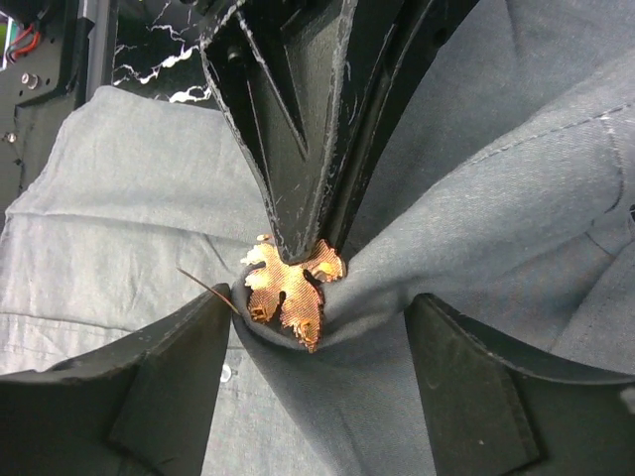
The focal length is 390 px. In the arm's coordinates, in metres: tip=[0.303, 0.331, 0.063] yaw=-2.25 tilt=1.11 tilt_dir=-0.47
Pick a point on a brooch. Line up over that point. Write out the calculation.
Brooch: at (293, 288)
Where the gripper would land: (316, 292)
Error right in the image ≈ -0.001 m
Error up in the image ≈ 0.000 m
Image right, in the arm's axes = (cos(yaw), sin(yaw)) = (cos(-2.25), sin(-2.25)) = (-0.628, -0.778)
Image up, in the arm's axes = (-sin(yaw), cos(yaw)) = (0.778, -0.628)
Move = error right × image right + error up × image up = -0.001 × (-0.628, -0.778) + 0.000 × (0.778, -0.628) = (0.001, 0.001) m
Goal = tip + move = (0.303, 0.331) + (0.001, 0.001) = (0.304, 0.332) m
Distance to move = √(0.001² + 0.001²) = 0.001 m
Lined up before moving (within 0.02 m)? 0.001 < 0.02, so yes
